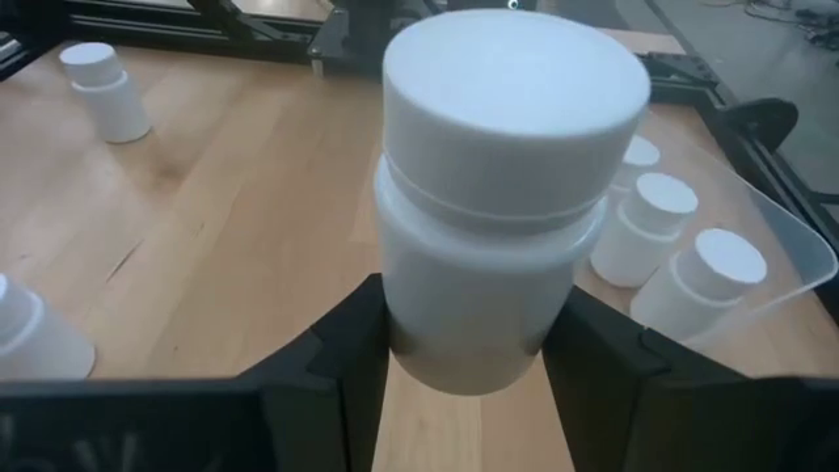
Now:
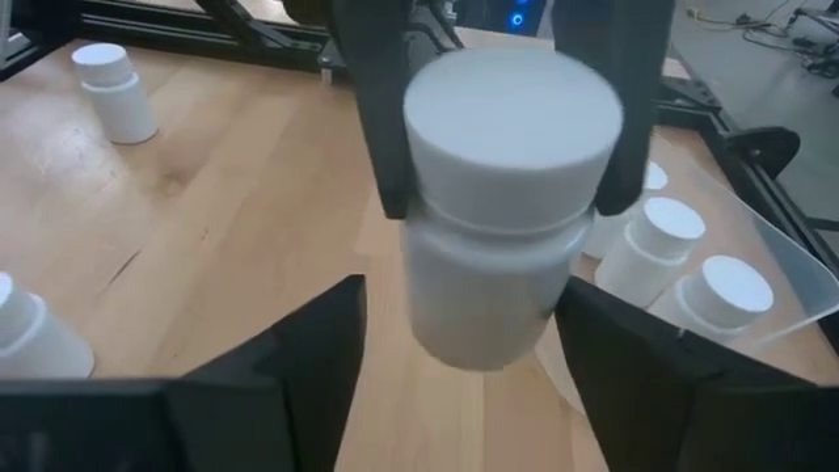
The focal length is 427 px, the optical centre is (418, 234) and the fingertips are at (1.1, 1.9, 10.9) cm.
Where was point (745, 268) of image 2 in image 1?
[739, 240]
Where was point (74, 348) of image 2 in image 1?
[74, 343]
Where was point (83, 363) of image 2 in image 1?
[84, 359]
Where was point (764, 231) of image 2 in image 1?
[761, 204]
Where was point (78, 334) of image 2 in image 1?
[78, 330]
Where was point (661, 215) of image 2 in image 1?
[654, 191]
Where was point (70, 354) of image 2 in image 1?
[70, 350]
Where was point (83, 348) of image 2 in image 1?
[84, 343]
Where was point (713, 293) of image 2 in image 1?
[707, 266]
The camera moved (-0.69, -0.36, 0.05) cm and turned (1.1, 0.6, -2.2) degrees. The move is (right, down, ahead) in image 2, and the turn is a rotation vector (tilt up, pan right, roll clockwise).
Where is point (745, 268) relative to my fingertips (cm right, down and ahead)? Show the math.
Same point in image 1: (739, 240)
Lens distortion: small
With the camera's turn undone = (739, 240) rotated by (-1.1, -0.6, 2.2) degrees = (732, 260)
Shift in x = 732 - 745 = -13 px
Pixels from centre = 732 - 418 = 314 px
Depth = (focal length × move right - pixels from centre × move ahead) / shift = (427 × (-0.69) - 314 × 0.05) / (-13) = (-294.63 - 15.7) / (-13) = -310.33 / (-13) = 23.9 cm
Right of the camera ≈ 18.5 cm
Down from the camera ≈ 1.9 cm
From the fingertips = (right, down, depth) - fingertips = (18.5, 1.9, 23.9) - (1.1, 1.9, 10.9) = (17.4, 0.0, 13.0) cm
If I closed now, would that point be between the fingertips? no
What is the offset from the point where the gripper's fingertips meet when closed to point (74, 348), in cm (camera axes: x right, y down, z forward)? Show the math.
Same point in image 1: (74, 343)
Lens distortion: small
With the camera's turn undone = (74, 343) rotated by (-1.1, -0.6, 2.2) degrees = (61, 339)
Shift in x = 61 - 74 = -13 px
Pixels from centre = 61 - 418 = -357 px
Depth = (focal length × move right - pixels from centre × move ahead) / shift = (427 × (-0.69) - (-357) × 0.05) / (-13) = (-294.63 - (-17.85)) / (-13) = -276.78 / (-13) = 21.3 cm
Right of the camera ≈ -17.4 cm
Down from the camera ≈ 5.8 cm
From the fingertips = (right, down, depth) - fingertips = (-17.4, 5.8, 21.3) - (1.1, 1.9, 10.9) = (-18.5, 3.9, 10.4) cm
If I closed now, would that point be between the fingertips? no
